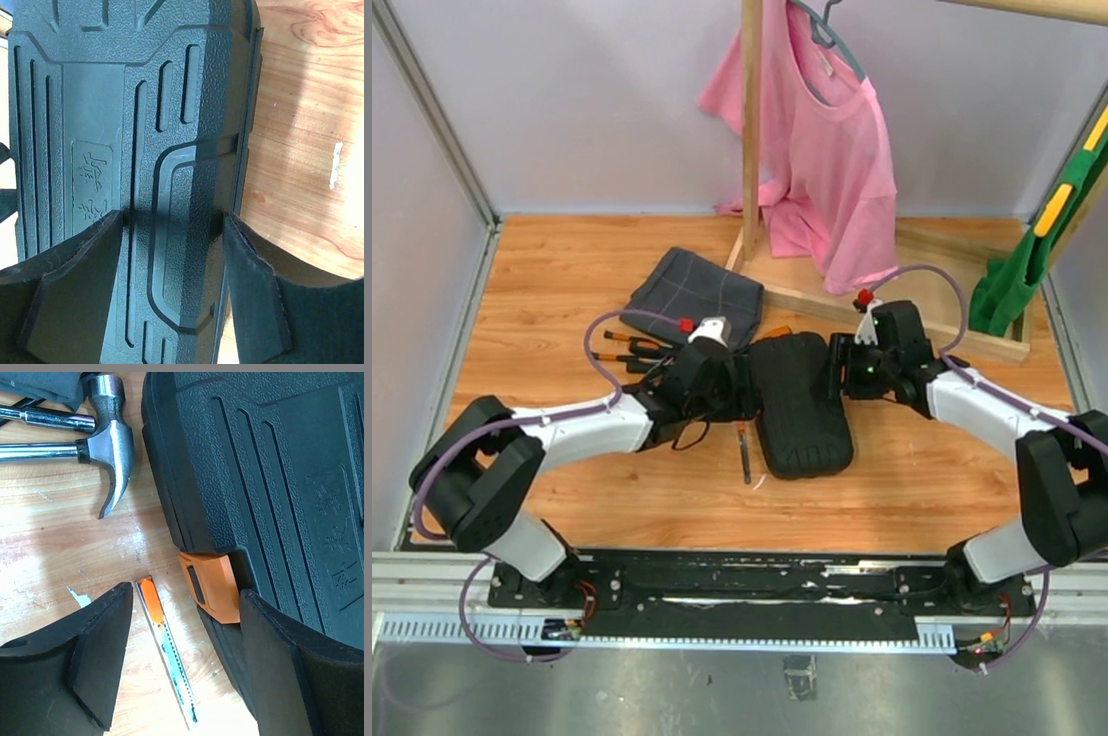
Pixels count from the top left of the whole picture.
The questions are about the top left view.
the case at [96, 91] along-axis distance ahead of gripper: 43 mm
the case at [96, 91] left/right from fingers: left: 36 mm
